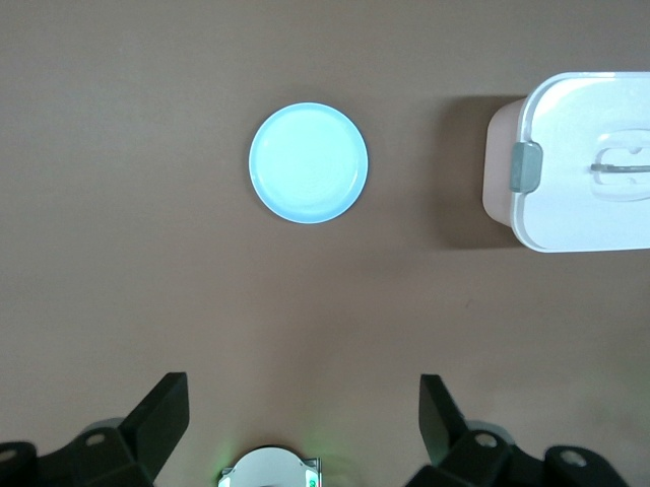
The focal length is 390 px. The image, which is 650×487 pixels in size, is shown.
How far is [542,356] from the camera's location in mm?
775

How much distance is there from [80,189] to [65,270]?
0.135 m

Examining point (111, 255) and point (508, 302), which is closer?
point (111, 255)

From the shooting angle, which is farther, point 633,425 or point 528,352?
point 633,425

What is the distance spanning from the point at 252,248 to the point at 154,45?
0.333 metres

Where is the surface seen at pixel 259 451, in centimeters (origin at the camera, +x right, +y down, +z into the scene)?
(-12.9, 38.3, 73.3)

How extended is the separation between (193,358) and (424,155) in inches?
20.76

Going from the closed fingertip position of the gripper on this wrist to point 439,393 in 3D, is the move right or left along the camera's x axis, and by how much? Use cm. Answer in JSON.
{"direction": "right", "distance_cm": 4.8}

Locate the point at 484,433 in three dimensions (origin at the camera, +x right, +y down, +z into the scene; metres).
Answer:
(0.044, 0.052, 0.110)

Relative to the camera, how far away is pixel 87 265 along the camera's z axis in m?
0.629

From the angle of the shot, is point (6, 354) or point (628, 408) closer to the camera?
point (6, 354)

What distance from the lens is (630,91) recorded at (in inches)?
20.12

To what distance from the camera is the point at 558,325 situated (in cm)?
76.3

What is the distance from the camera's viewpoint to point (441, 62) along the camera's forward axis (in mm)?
621

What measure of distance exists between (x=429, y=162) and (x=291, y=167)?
0.749 feet

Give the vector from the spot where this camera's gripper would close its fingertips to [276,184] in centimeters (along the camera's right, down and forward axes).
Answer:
(-7.2, -16.4, 46.5)

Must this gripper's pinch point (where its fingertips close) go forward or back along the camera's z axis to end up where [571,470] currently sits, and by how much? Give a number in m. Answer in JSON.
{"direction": "back", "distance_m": 0.073}

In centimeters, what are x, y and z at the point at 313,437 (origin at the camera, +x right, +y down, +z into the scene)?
(-2.9, 36.6, 75.3)

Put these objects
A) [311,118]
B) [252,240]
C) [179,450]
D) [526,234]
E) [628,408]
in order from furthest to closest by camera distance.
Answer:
1. [628,408]
2. [179,450]
3. [252,240]
4. [311,118]
5. [526,234]

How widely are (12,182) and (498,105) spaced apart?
0.771 meters

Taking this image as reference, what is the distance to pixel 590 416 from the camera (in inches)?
32.51

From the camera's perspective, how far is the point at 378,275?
69.2 centimetres

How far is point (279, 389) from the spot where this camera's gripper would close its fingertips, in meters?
0.596

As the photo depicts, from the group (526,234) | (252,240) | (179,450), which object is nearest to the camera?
(526,234)

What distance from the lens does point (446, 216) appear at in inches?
26.85

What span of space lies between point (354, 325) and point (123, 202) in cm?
43.5

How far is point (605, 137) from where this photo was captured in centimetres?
52.1
